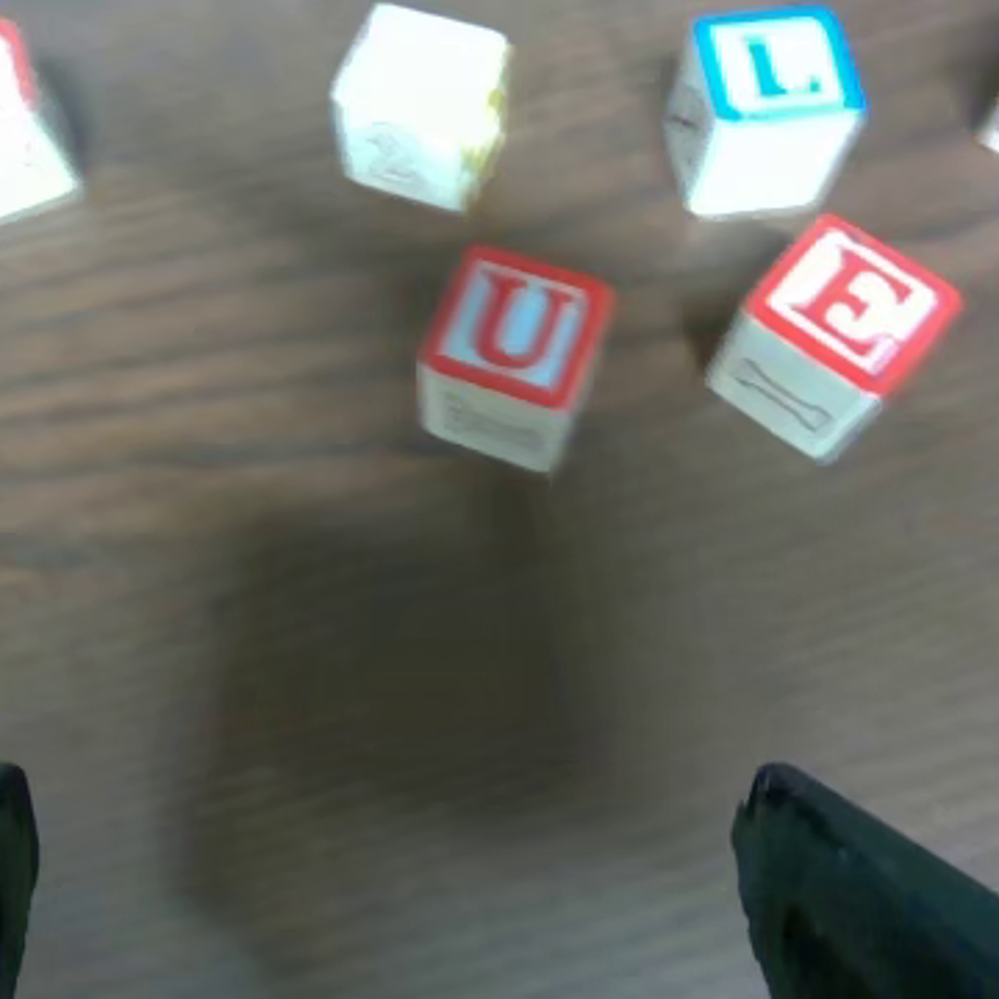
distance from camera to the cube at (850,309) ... 6.6 in
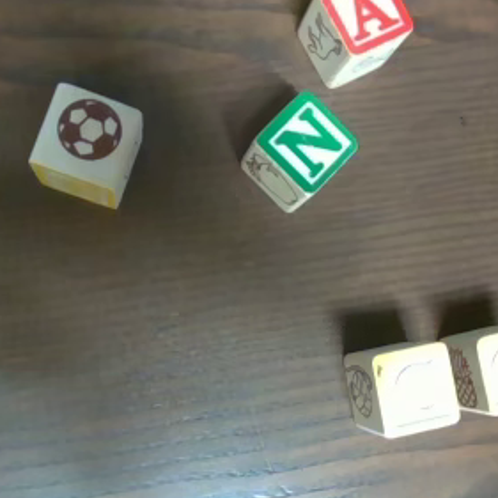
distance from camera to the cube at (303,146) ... 8.1 in
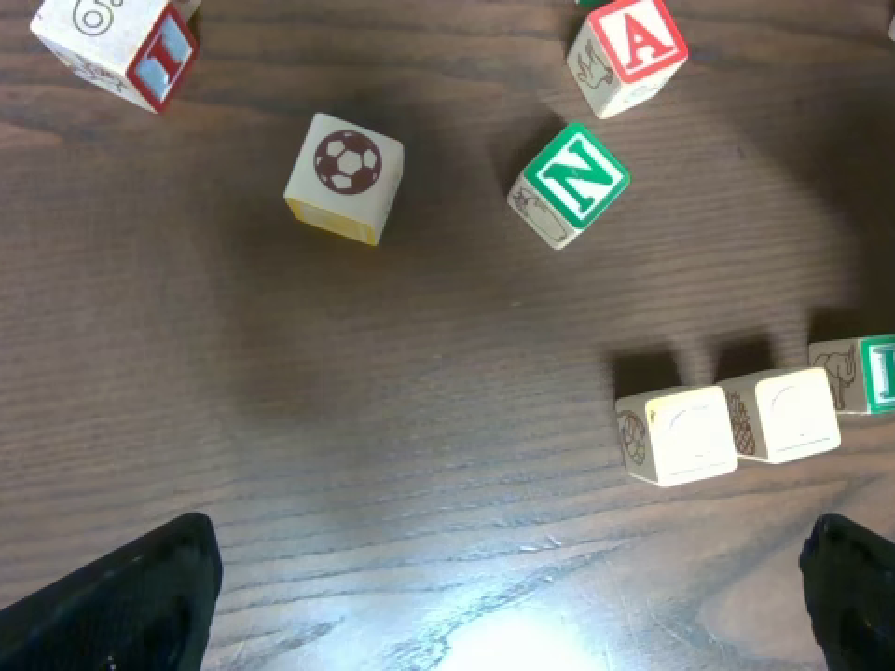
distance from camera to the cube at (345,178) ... 7.6 in
